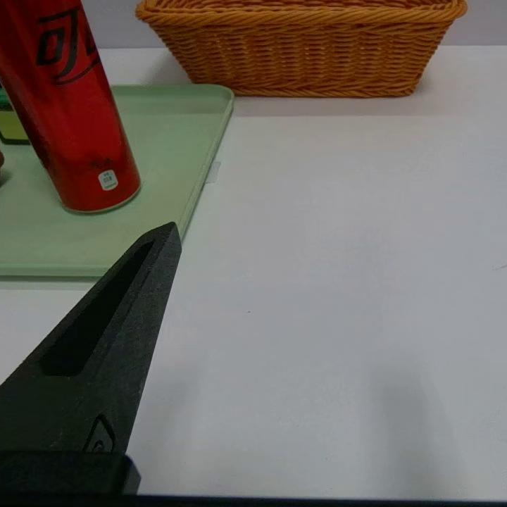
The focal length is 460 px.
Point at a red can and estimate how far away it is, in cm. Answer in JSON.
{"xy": [32, 32], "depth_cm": 23.3}
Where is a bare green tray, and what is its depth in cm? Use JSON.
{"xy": [20, 238], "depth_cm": 29.4}
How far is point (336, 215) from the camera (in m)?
0.310
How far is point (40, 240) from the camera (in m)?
0.291
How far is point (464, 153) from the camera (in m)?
0.367
